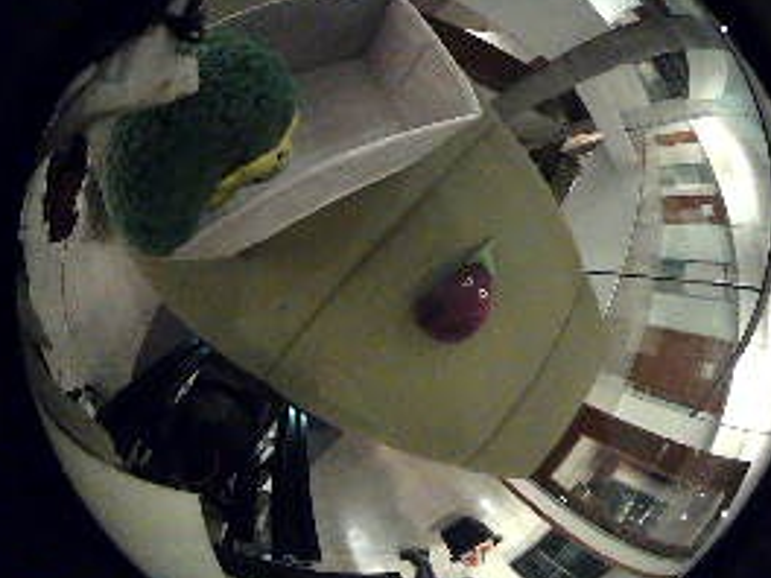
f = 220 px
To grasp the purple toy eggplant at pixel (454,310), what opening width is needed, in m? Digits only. 0.088
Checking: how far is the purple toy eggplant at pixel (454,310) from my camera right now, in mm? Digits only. 305
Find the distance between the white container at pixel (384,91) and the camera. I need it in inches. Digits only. 11.3
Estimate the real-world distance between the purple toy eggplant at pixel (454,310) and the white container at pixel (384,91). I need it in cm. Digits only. 37.5
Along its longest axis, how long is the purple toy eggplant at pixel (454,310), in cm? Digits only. 13.3
